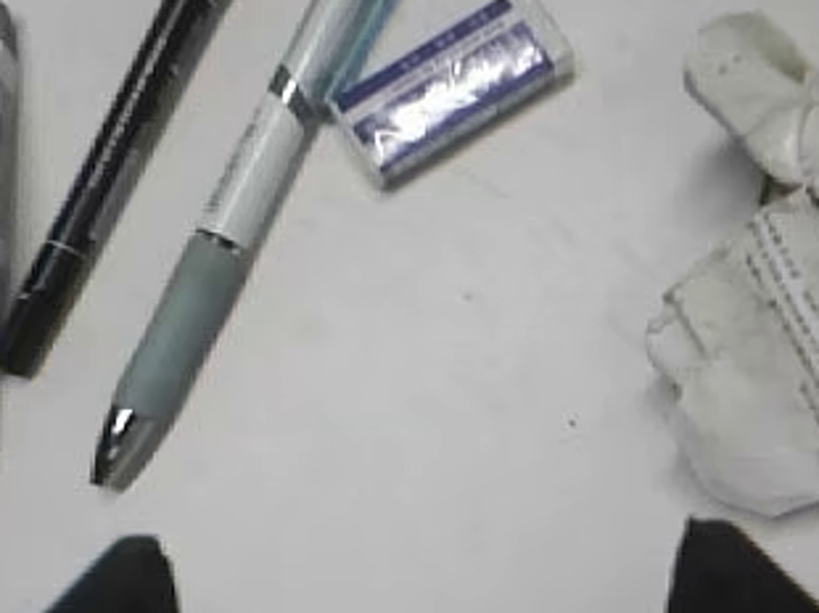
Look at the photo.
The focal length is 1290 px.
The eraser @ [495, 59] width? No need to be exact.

Something like 21 mm.

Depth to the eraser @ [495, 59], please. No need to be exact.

265 mm, roughly.

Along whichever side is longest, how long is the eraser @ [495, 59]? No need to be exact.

Somewhere around 49 mm.

